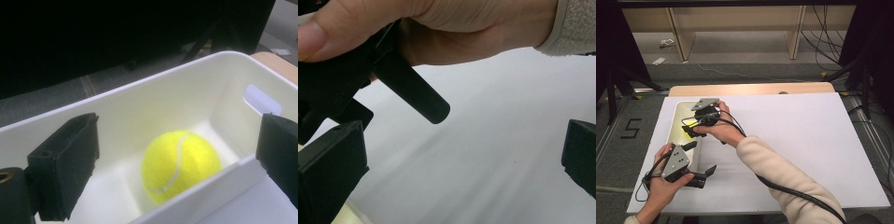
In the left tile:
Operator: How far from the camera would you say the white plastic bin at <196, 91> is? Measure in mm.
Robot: 208 mm
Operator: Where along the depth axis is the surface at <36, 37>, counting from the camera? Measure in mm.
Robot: 964 mm
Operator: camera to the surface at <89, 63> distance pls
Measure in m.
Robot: 1.164 m
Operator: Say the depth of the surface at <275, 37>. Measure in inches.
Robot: 68.9 in
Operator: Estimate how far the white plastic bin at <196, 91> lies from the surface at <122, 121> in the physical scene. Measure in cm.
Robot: 8.0 cm
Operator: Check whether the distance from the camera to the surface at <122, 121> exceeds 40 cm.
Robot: No
